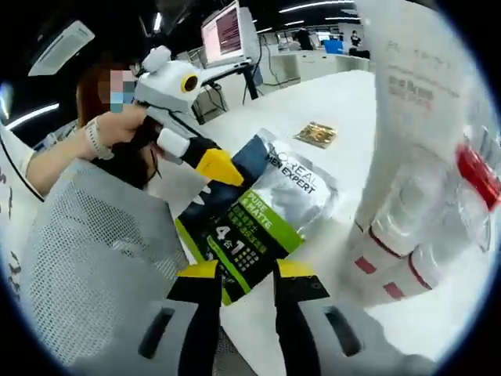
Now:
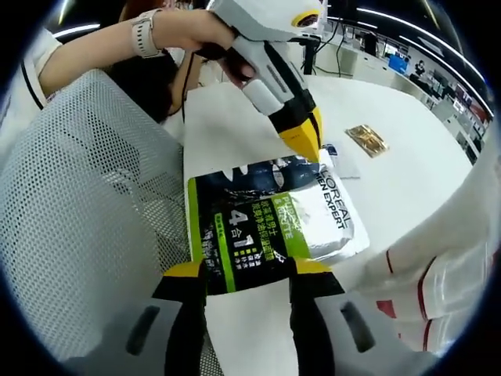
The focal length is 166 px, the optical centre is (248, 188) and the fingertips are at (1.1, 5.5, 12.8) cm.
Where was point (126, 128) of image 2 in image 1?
[116, 200]
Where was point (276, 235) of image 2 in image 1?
[258, 229]
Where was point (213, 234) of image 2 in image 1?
[213, 254]
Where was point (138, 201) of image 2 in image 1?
[150, 263]
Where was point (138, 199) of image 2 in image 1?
[148, 260]
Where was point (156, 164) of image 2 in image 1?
[152, 225]
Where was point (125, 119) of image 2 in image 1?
[113, 193]
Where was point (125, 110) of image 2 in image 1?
[111, 186]
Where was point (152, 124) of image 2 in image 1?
[136, 191]
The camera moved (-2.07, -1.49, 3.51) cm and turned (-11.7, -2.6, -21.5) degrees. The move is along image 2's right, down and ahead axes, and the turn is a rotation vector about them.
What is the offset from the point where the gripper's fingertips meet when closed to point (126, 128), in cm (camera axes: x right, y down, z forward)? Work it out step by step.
In image 1: (116, 200)
Lens distortion: too large to triangulate
Depth by eye ~ 13.5 cm
Right of the camera ~ -13.2 cm
Down from the camera ~ -6.6 cm
Offset = (right, down, depth) - fingertips = (-13.2, -6.6, 13.5) - (1.1, 5.5, 12.8) = (-14.3, -12.1, 0.7) cm
Between the fingers? no
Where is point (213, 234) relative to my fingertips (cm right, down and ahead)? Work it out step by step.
In image 1: (213, 254)
Lens distortion: too large to triangulate
Depth by eye ~ 13.9 cm
Right of the camera ~ -3.0 cm
Down from the camera ~ 4.0 cm
Offset = (right, down, depth) - fingertips = (-3.0, 4.0, 13.9) - (1.1, 5.5, 12.8) = (-4.1, -1.5, 1.1) cm
Between the fingers? maybe
